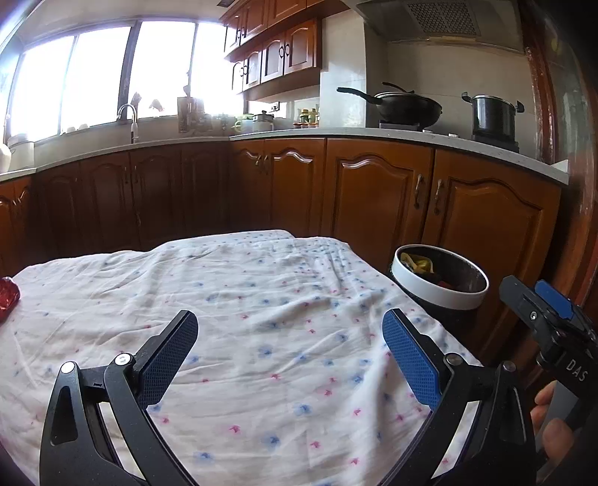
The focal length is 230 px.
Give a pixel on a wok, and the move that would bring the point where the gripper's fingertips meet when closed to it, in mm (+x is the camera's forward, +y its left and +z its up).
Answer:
(407, 106), offset (599, -490, 606)

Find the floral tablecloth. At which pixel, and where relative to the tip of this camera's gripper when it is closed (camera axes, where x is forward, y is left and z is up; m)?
[261,299], offset (0.183, 0.037, -0.039)

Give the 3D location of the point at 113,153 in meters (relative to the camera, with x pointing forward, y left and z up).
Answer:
(1.027, 1.067, 0.562)

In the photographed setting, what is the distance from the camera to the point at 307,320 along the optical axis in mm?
275

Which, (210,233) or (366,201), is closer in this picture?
(366,201)

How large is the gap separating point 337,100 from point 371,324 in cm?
125.3

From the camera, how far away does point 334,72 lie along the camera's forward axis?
1045mm

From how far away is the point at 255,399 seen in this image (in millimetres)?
171

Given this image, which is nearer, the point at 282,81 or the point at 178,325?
the point at 178,325

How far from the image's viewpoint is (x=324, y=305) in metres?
0.302

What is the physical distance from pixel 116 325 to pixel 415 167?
2.719 feet

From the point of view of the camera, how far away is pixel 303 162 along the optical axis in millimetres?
1016

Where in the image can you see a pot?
(493, 113)

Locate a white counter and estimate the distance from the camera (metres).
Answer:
(336, 133), 0.818 metres

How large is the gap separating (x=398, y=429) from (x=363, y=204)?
31.00 inches

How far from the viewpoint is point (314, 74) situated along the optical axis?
1214 millimetres

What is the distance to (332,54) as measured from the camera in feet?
3.278

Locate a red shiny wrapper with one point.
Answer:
(7, 297)

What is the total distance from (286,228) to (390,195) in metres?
0.626

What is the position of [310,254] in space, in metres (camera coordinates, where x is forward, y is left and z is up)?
(0.452, -0.043, -0.017)

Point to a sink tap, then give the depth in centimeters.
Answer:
(134,127), 132.9 centimeters

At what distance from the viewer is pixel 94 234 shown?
1089 millimetres

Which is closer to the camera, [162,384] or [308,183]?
[162,384]
